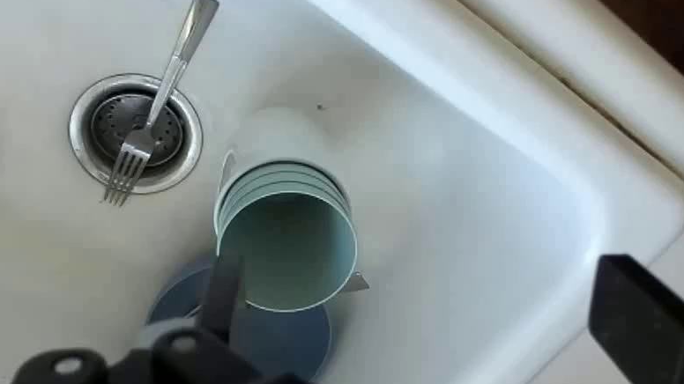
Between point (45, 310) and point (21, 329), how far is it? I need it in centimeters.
about 3.0 centimeters
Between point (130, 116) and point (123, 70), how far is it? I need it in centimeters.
about 4.3 centimeters
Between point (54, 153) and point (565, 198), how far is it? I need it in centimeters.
about 42.2 centimeters
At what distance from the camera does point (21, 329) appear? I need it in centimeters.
about 61.9 centimeters
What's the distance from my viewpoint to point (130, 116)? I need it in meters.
about 0.560 meters
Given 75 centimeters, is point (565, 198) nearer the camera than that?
yes
